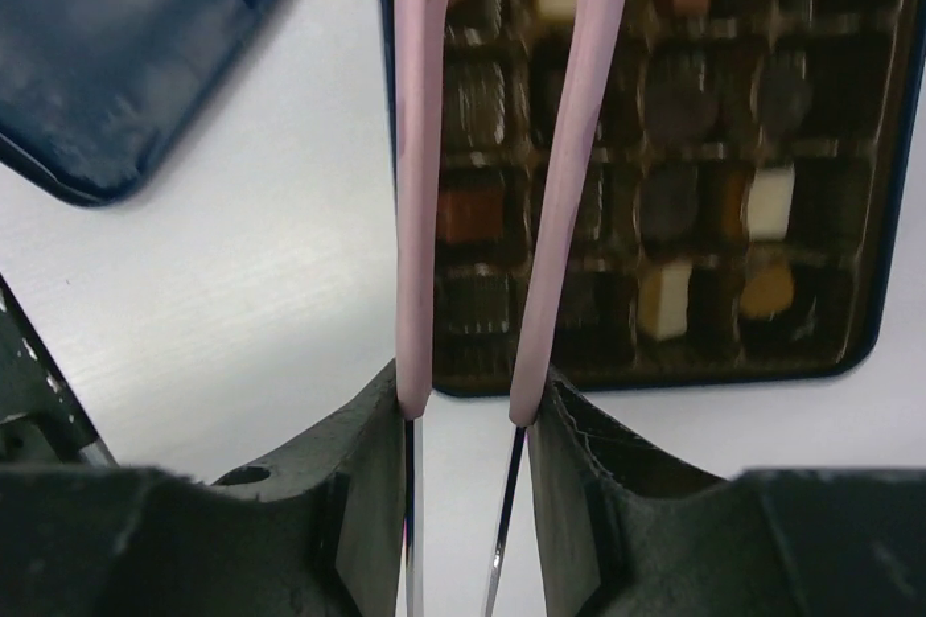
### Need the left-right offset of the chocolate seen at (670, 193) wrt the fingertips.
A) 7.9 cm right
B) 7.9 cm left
A

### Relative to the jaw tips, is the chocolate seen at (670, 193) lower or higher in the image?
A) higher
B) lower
A

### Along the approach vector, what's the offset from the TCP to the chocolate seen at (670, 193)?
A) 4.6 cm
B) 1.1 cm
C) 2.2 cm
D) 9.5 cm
D

